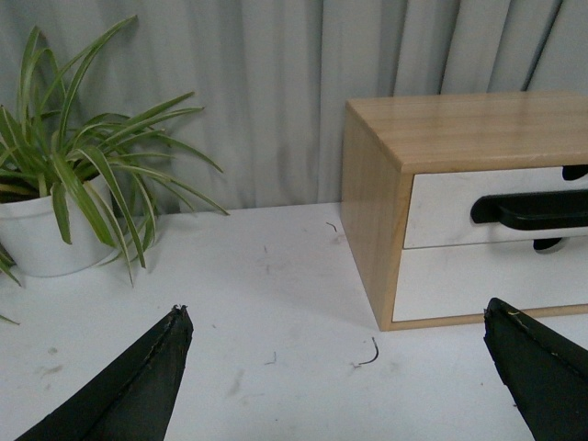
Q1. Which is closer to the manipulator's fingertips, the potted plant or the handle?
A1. the handle

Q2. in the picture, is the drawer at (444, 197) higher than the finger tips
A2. yes

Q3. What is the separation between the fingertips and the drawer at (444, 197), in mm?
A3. approximately 268mm

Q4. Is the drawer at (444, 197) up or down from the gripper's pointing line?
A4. down

